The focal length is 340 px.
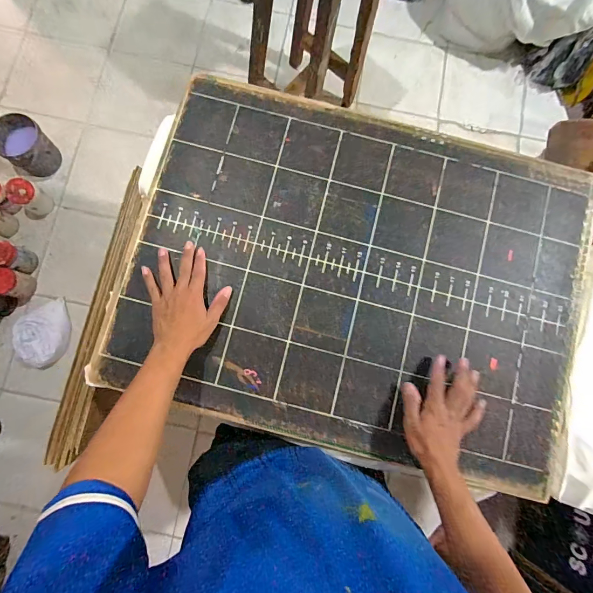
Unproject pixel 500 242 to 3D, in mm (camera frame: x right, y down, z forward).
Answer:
(366, -96, 638)

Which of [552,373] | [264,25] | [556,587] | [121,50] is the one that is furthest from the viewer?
[121,50]

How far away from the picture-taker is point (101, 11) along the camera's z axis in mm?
1624

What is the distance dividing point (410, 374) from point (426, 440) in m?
0.107

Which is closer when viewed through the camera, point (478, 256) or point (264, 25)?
point (478, 256)

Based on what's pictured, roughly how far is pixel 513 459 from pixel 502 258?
34.5cm

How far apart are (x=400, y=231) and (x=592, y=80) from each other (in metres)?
1.765

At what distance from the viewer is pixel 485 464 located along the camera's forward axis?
594 millimetres

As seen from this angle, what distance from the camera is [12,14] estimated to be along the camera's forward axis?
5.510ft

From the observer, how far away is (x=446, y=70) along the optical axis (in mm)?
1728

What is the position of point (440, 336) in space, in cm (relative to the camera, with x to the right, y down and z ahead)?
(24.6, 7.0, 60.2)

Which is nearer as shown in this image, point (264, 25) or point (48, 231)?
point (264, 25)

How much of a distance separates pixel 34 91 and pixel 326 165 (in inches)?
69.55

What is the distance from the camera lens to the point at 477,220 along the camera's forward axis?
0.637 m

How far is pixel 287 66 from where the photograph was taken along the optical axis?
166.5 cm

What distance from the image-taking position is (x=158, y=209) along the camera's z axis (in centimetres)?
58.8

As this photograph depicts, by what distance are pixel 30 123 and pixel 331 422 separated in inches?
66.34

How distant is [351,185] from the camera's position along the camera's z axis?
2.050 feet

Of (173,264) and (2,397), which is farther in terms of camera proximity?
(2,397)

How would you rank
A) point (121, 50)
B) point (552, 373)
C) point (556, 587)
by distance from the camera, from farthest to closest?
point (121, 50)
point (556, 587)
point (552, 373)

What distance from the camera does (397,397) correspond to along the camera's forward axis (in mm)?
582

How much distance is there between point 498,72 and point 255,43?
1.289 metres

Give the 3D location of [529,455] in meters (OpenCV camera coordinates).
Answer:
(0.393, 0.271, 0.603)
